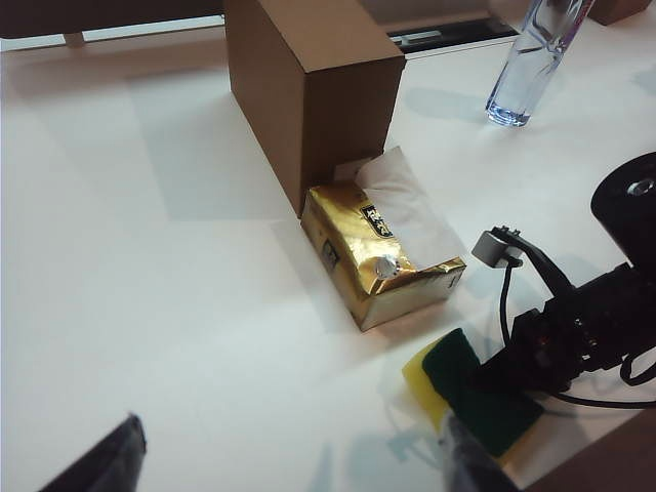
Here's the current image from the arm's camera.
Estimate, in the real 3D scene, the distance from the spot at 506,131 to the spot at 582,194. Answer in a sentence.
The distance separating the spot at 506,131 and the spot at 582,194 is roughly 13.0cm.

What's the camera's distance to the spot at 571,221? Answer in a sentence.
The spot at 571,221 is at a depth of 54.2cm.

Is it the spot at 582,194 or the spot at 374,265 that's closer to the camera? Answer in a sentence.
Checking the spot at 582,194 against the spot at 374,265, the one with less depth is the spot at 374,265.

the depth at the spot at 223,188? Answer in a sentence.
Looking through the camera, the spot at 223,188 is about 50.6cm away.

